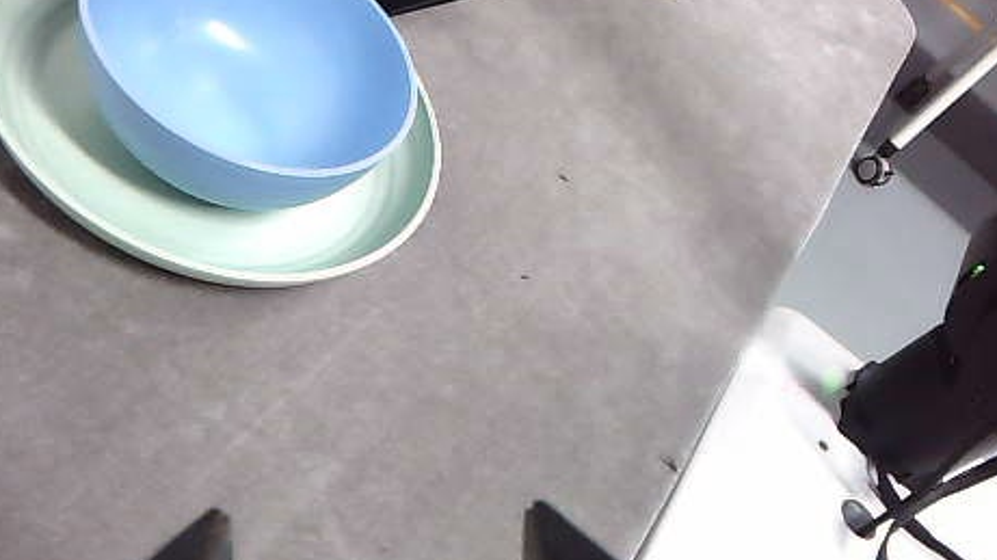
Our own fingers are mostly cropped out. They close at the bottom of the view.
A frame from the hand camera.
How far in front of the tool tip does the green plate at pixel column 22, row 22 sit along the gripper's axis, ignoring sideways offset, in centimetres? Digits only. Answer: 30.8
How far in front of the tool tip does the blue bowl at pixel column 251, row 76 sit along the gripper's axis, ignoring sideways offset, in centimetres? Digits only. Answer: 35.0
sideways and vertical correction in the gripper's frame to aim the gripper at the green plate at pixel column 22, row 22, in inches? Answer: 5.8 to the left, 1.4 up
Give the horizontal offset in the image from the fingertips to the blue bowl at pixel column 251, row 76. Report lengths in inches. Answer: 2.4 to the left
